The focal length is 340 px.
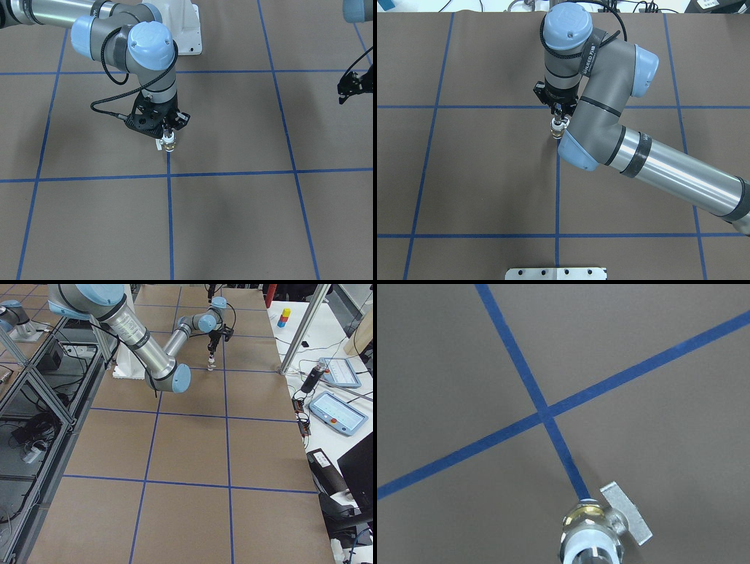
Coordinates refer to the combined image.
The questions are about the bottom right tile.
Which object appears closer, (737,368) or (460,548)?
(737,368)

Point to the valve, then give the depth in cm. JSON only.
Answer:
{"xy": [590, 538], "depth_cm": 20.6}

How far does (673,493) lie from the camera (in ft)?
0.933

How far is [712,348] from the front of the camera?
0.276m

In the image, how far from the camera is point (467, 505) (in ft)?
0.978

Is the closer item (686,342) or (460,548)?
(686,342)

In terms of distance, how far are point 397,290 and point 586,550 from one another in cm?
26.5

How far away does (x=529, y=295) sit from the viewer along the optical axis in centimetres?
28.5

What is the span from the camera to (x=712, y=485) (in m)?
0.282

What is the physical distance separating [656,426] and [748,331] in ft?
0.358

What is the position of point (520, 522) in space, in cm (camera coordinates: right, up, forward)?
(-3.8, -8.6, 29.5)

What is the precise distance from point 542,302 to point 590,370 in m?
0.071

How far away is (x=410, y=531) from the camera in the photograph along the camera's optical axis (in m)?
0.303

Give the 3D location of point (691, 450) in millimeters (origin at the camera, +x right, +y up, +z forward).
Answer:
(108, -22, 281)

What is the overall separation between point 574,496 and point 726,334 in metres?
0.187

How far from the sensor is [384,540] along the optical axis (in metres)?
0.305

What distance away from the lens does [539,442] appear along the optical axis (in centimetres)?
29.0
